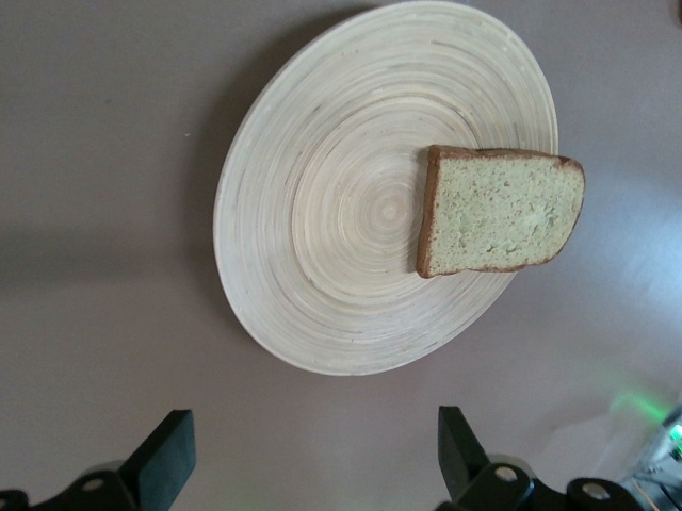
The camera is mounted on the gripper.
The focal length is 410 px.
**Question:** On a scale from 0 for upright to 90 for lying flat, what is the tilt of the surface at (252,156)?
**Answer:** Around 58 degrees.

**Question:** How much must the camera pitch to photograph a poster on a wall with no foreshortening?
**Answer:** Around 53 degrees.

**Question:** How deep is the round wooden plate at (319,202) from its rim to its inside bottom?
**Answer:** Around 31 mm.

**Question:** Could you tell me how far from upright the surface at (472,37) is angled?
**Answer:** Around 68 degrees.

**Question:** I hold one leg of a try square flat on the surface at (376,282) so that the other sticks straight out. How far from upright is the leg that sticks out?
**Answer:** Around 6 degrees.

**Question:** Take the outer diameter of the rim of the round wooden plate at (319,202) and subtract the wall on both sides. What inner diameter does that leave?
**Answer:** Around 283 mm.

